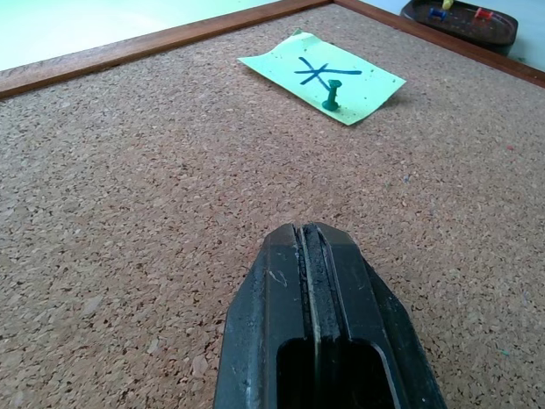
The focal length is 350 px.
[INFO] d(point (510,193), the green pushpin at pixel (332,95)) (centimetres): 9
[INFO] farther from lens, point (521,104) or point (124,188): point (521,104)
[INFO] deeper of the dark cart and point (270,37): not in frame
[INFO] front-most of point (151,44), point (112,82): point (112,82)
